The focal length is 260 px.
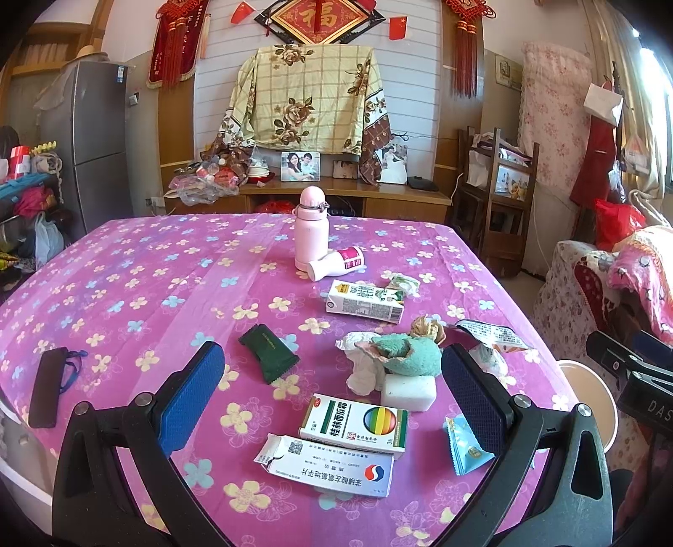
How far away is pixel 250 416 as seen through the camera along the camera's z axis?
24.8 cm

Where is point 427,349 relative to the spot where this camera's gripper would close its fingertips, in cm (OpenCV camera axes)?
(9.8, 4.3, 12.0)

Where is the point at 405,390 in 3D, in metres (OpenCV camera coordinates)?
(0.076, 0.120, 0.245)

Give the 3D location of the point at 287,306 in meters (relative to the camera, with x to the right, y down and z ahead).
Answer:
(-0.077, 0.052, 0.428)

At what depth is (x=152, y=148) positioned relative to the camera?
1514mm

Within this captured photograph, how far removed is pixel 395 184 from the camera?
1661mm

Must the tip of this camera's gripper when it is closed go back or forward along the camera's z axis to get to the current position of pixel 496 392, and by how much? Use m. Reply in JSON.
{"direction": "back", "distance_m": 0.061}

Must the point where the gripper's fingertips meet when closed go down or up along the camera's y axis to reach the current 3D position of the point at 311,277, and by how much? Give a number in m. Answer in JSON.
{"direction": "up", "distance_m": 0.031}

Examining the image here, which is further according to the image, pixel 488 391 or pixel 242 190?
pixel 242 190

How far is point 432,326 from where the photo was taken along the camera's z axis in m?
0.326

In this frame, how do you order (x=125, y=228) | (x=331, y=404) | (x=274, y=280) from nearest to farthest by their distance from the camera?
(x=331, y=404) → (x=274, y=280) → (x=125, y=228)

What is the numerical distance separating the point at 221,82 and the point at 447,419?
205.4 cm

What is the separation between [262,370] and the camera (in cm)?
29.2

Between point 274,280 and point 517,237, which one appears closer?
point 274,280

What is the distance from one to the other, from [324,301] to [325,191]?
1148mm

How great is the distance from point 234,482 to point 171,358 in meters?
0.202

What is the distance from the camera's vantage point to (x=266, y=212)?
1519 millimetres

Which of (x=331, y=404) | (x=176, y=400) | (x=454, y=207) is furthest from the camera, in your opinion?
(x=454, y=207)

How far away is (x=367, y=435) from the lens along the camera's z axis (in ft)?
0.696

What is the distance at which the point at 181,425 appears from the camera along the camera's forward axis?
0.217 feet

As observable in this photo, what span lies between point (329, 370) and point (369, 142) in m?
1.390

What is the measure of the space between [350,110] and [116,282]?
151.0cm

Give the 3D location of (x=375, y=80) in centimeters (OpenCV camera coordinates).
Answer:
(25.6, -117.9, 123.8)

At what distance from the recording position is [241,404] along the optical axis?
26.0 centimetres

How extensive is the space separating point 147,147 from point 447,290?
2274 millimetres

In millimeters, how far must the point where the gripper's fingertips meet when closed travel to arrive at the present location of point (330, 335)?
248

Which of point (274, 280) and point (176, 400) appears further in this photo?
point (274, 280)
